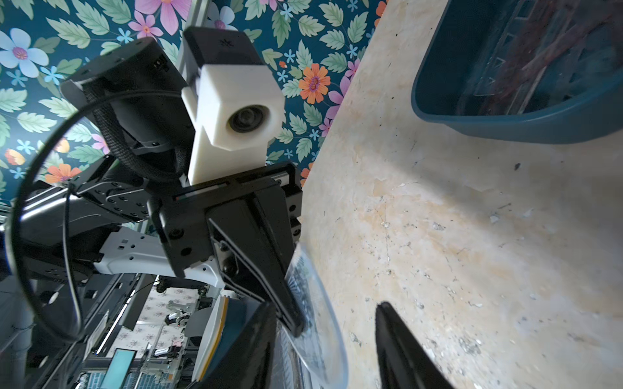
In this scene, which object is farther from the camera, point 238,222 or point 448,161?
point 448,161

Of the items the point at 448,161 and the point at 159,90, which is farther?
the point at 448,161

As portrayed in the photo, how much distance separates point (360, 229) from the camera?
352 millimetres

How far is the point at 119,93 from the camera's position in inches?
5.18

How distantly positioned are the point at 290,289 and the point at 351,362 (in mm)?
239

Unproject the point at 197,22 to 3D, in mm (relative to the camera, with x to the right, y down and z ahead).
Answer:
(-294, -367, 513)

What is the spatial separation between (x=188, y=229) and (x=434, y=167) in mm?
258

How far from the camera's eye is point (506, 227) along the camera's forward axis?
18.1cm

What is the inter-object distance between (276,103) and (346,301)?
1.010 feet

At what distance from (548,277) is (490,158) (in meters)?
0.104

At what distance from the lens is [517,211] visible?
17.7cm

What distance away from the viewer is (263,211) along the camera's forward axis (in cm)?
13.2

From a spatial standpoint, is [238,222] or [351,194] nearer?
[238,222]

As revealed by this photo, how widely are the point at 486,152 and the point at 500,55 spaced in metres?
0.101

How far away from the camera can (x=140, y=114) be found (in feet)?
0.473

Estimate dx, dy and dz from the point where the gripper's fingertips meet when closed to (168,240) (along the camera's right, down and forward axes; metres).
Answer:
(-0.085, -0.025, 0.024)

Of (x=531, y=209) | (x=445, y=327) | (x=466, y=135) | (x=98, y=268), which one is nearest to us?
(x=531, y=209)

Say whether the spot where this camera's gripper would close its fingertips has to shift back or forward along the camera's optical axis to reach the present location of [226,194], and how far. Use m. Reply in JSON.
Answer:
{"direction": "forward", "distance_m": 0.038}

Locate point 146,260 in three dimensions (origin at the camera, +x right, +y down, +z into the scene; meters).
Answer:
(-0.281, 0.107, 0.348)

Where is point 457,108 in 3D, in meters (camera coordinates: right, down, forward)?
(0.156, -0.087, 0.251)

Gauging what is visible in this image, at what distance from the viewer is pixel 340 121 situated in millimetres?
564

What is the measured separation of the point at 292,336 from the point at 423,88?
0.808 ft

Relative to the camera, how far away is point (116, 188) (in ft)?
0.604

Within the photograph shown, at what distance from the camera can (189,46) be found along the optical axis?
9.2 centimetres

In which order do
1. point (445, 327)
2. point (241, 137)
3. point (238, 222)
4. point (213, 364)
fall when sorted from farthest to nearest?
point (213, 364) > point (445, 327) > point (238, 222) > point (241, 137)

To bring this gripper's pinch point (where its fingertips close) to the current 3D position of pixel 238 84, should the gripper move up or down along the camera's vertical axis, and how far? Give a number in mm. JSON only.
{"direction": "up", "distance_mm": 90}

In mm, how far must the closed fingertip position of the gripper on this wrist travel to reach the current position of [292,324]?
26
